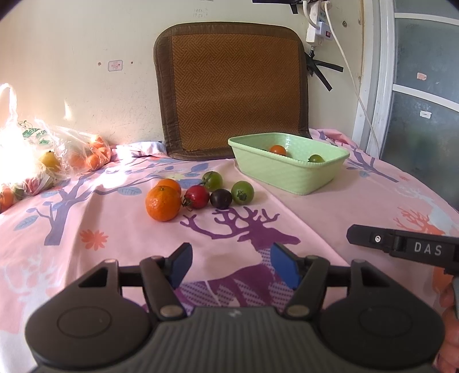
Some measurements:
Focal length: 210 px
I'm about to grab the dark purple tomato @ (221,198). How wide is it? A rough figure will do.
26 mm.

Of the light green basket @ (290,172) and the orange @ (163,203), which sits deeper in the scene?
The light green basket.

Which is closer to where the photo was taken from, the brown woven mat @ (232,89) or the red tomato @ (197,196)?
The red tomato.

